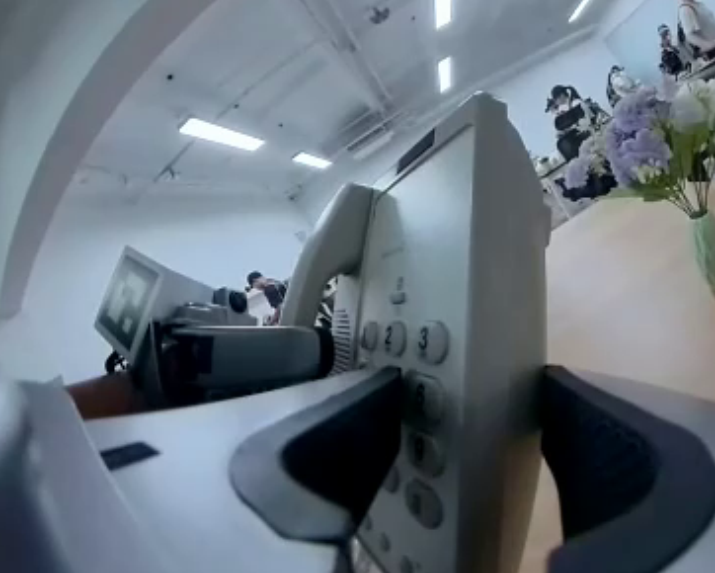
> Is the point at (x=202, y=168) less than 1900 mm from the camera? True or false?
False
> Depth to the point at (x=388, y=24), please. (Unit: mm) A rough figure will do.
2896 mm
> What's farther from the viewpoint: the point at (x=212, y=66) or the point at (x=518, y=487)?
The point at (x=212, y=66)
> What's the depth of the point at (x=305, y=421) in this frame? (Unit: mm) A rough figure will do.
81 mm
> What's the z-distance of the point at (x=674, y=279) from the camera? (Unit: mm) A rough figure will do.
312 mm
> Estimate the camera's range to the point at (x=579, y=271). (Unit: mm) A rough figure will do.
573 mm
> Between the point at (x=579, y=271) and the point at (x=674, y=279), how far is it? (Unit: mm) A rough figure will do.
264 mm
